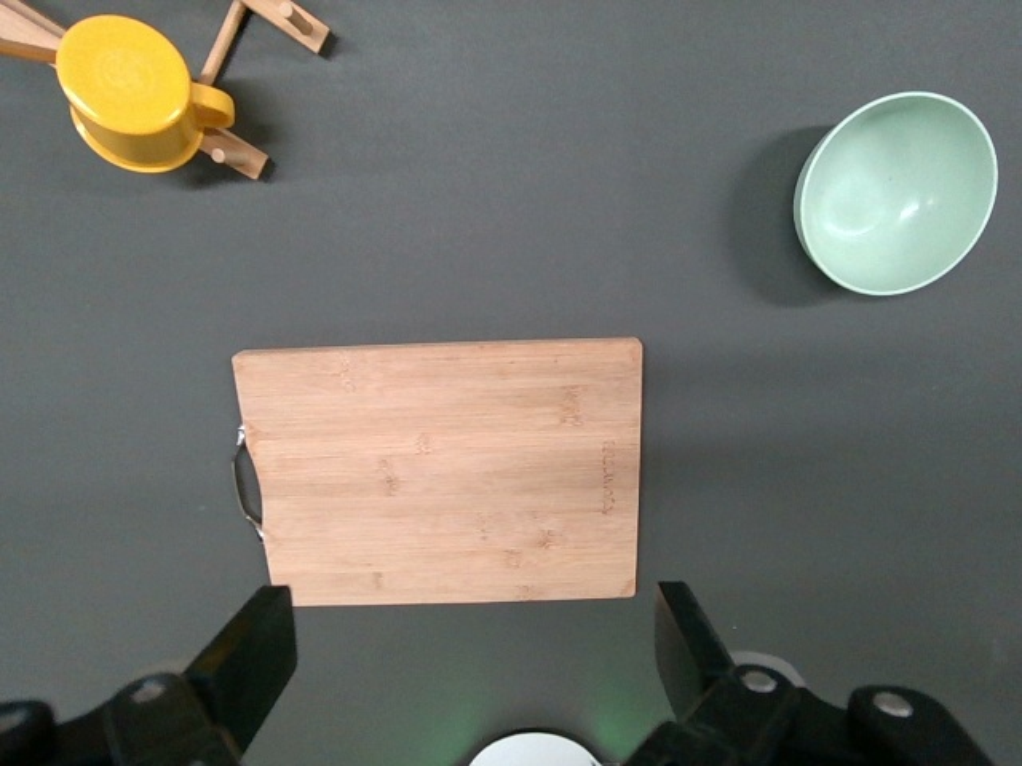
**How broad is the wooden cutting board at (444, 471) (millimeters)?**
322 mm

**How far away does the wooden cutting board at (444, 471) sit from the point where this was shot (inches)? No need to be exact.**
21 in

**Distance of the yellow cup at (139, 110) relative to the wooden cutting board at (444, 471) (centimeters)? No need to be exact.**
33 cm

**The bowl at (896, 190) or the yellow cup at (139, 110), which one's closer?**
the yellow cup

